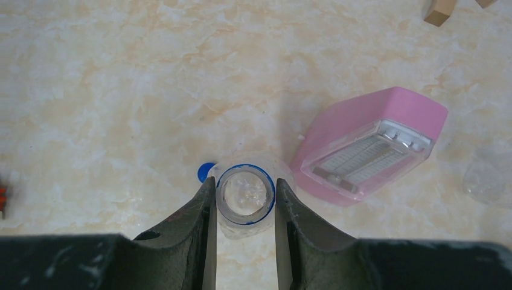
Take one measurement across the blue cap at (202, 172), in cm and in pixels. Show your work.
Actual size ≈ 2.7 cm
Endpoints: (198, 179), (209, 162)
Apparent size = √((209 - 198)² + (179 - 162)²) = 20 px
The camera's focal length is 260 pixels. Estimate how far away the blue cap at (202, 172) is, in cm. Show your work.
Depth = focal length · actual size / apparent size = 260 · 2.7 / 20 = 35.1 cm
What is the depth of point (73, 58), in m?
0.39
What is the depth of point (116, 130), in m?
0.37
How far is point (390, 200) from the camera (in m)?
0.35
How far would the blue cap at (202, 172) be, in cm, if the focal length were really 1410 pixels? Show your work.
Depth = focal length · actual size / apparent size = 1410 · 2.7 / 20 = 190.4 cm
